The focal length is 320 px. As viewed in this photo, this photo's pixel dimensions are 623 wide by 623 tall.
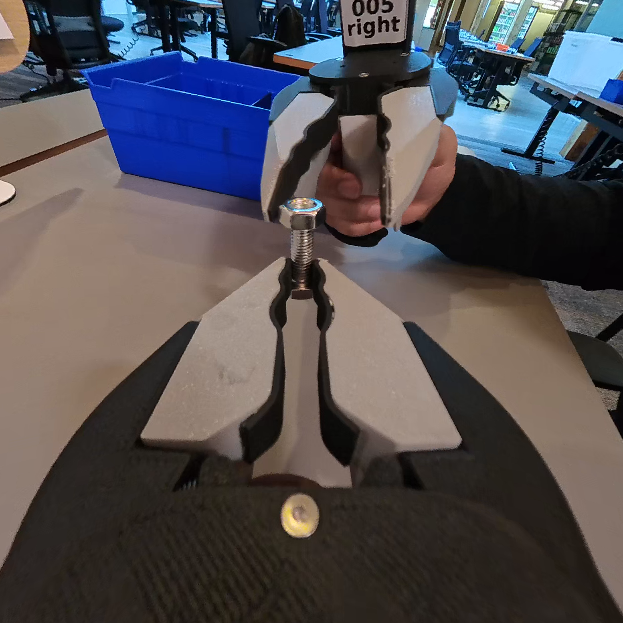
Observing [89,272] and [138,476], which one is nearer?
[138,476]

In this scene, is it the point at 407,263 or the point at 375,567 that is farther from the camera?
the point at 407,263

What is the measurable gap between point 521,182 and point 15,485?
1.356ft

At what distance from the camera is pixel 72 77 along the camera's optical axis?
2.49 metres

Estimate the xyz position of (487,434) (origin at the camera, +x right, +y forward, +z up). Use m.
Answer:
(0.036, 0.068, -0.025)

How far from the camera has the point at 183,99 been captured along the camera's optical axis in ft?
0.97

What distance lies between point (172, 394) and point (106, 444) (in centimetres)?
1.5

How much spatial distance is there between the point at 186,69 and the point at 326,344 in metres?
0.54

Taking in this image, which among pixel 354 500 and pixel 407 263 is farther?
pixel 407 263

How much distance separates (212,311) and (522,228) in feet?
1.03

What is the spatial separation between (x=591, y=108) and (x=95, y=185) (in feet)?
9.68

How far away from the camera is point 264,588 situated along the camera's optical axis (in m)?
0.04

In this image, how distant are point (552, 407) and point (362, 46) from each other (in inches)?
10.95

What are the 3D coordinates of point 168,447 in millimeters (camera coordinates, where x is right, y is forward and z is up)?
(-28, 65, -26)

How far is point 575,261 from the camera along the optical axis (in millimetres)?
318

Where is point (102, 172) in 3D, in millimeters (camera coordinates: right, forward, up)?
(-248, 366, 166)

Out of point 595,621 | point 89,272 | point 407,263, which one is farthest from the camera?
point 407,263

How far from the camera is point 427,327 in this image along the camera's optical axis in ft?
0.90

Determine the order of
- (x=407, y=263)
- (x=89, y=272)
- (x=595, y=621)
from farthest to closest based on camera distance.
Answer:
(x=407, y=263), (x=89, y=272), (x=595, y=621)

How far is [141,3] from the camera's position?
342.1 centimetres

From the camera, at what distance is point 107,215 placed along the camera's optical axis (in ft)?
1.01

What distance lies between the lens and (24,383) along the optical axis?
0.18 meters

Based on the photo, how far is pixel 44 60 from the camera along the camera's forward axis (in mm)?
2086
